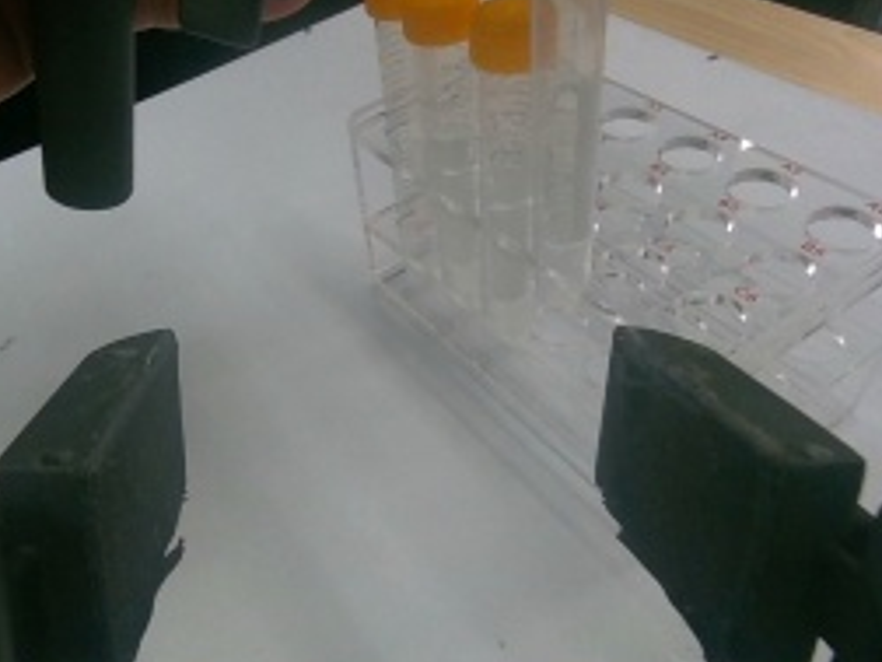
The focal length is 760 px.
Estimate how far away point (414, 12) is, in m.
0.20
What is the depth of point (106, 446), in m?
0.08
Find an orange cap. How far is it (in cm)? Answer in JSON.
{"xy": [428, 22], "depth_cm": 19.7}
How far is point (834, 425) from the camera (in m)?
0.23
